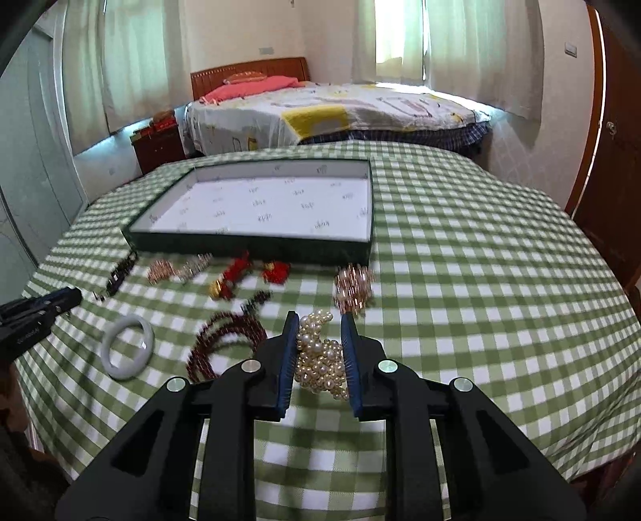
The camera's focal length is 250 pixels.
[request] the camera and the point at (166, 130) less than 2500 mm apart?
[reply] Yes.
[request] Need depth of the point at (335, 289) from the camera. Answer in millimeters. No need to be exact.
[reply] The camera is separated from the point at (335, 289) by 220 mm.
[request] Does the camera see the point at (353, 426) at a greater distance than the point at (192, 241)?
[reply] No.
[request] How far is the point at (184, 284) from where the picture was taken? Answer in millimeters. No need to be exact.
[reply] The range from the camera to the point at (184, 284) is 232 mm.
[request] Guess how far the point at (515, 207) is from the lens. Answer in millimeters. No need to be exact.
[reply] The depth of the point at (515, 207) is 321 mm.
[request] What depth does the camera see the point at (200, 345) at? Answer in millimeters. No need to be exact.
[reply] The depth of the point at (200, 345) is 169 mm.
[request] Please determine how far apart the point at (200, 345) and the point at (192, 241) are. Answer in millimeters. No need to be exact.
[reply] The Euclidean distance from the point at (200, 345) to the point at (192, 241) measures 126 mm.
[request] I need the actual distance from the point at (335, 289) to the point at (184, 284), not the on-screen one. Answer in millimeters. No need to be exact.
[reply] The point at (184, 284) lies at a distance from the point at (335, 289) of about 158 mm.
